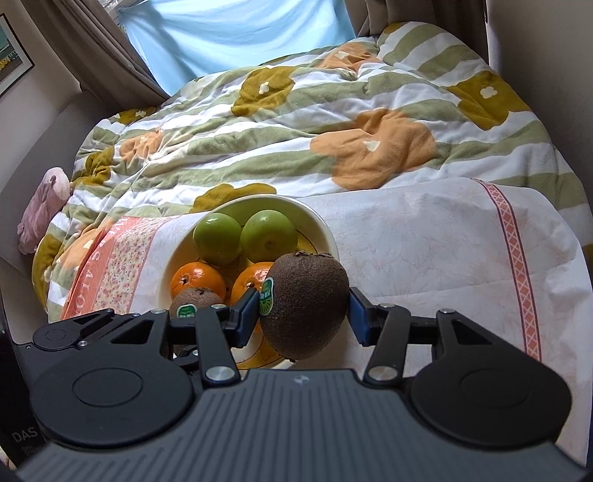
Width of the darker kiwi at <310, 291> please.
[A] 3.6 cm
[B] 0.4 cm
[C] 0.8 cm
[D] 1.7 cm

[A] 3.6 cm

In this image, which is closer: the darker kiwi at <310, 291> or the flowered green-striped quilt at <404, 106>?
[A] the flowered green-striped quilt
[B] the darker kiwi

[B] the darker kiwi

